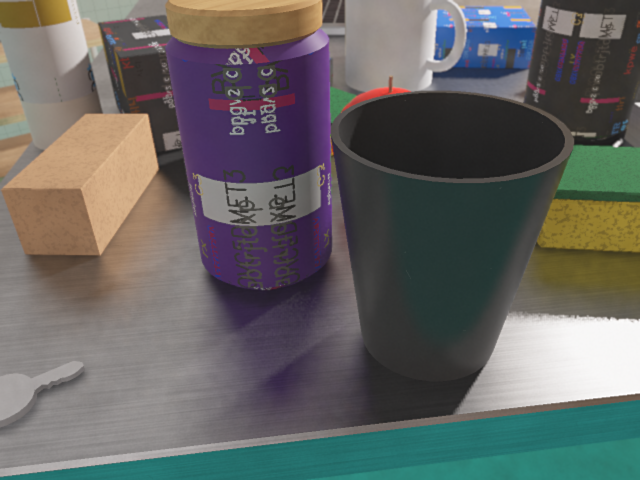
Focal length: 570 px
Measured in 3D, the distance from the mug @ (397,42) to the box @ (487,37) is 13.2 cm.
Comparing the cup @ (442,231) and pixel (219,15), the more distant object is pixel (219,15).
The camera is separated from the mug @ (397,42) by 53.5 cm.
